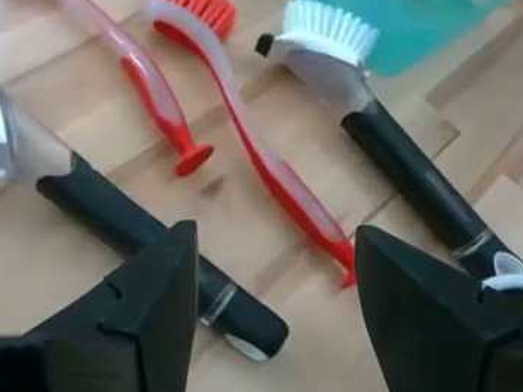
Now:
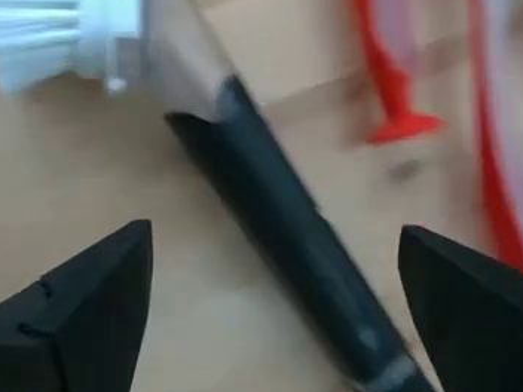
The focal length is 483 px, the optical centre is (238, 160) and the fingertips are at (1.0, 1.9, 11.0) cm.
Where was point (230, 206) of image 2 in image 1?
[100, 236]
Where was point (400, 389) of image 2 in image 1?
[228, 303]
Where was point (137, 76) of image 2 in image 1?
[12, 163]
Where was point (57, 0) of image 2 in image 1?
out of view
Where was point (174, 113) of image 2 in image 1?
[39, 180]
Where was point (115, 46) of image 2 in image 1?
out of view
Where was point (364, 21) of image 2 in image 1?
[151, 107]
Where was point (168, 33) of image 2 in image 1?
[24, 135]
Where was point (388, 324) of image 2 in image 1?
[213, 268]
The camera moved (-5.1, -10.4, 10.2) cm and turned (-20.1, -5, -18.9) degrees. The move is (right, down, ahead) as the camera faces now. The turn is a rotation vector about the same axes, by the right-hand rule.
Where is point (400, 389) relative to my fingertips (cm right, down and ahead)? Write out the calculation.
Match in image 1: (228, 303)
Lens distortion: small
Without the rotation = (228, 303) rotated by (20.1, 5, 18.9) degrees = (253, 129)
Parallax in y = 129 − 389 = -260 px
Pixels from centre = 129 − 160 = -31 px
Depth = (focal length × move down − pixels from centre × move ahead) / parallax = (483 × (-10.4) − (-31) × 10.2) / (-260) = (-5023.2 − (-316.2)) / (-260) = -4707 / (-260) = 18.1 cm
Right of the camera = (x − centre x) × depth / focal length = (400 − 238) × 18.1 / 483 = 6.1 cm
Down from the camera = (y − centre y) × depth / focal length = (389 − 160) × 18.1 / 483 = 8.6 cm
Offset = (right, down, depth) − fingertips = (6.1, 8.6, 18.1) − (1.0, 1.9, 11.0) = (5.1, 6.7, 7.1) cm
Between the fingers? no
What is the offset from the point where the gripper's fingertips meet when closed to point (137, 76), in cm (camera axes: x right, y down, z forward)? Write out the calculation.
Match in image 1: (12, 163)
Lens distortion: small
Without the rotation = (12, 163) rotated by (20.1, 5, 18.9) degrees = (84, -80)
Parallax in y = -80 − 76 = -156 px
Pixels from centre = -80 − 160 = -240 px
Depth = (focal length × move down − pixels from centre × move ahead) / parallax = (483 × (-10.4) − (-240) × 10.2) / (-156) = (-5023.2 − (-2448)) / (-156) = -2575.2 / (-156) = 16.5 cm
Right of the camera = (x − centre x) × depth / focal length = (137 − 238) × 16.5 / 483 = -3.5 cm
Down from the camera = (y − centre y) × depth / focal length = (76 − 160) × 16.5 / 483 = -2.9 cm
Offset = (right, down, depth) − fingertips = (-3.5, -2.9, 16.5) − (1.0, 1.9, 11.0) = (-4.5, -4.8, 5.5) cm
Between the fingers? no
